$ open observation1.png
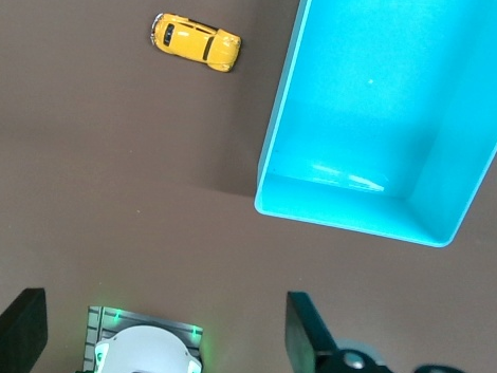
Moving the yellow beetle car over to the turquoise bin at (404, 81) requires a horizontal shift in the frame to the right.
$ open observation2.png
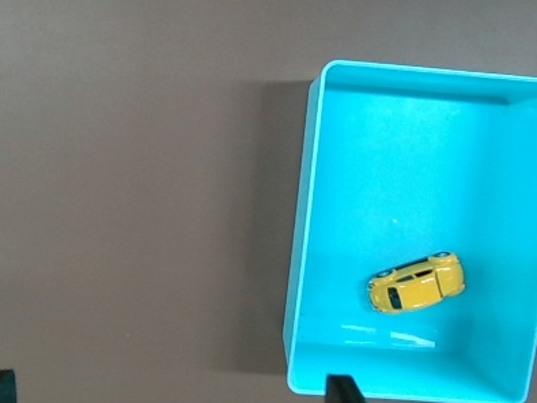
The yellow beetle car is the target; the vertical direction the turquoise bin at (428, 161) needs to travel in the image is down.
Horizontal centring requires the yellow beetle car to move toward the left.
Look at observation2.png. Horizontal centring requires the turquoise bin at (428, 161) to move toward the left.
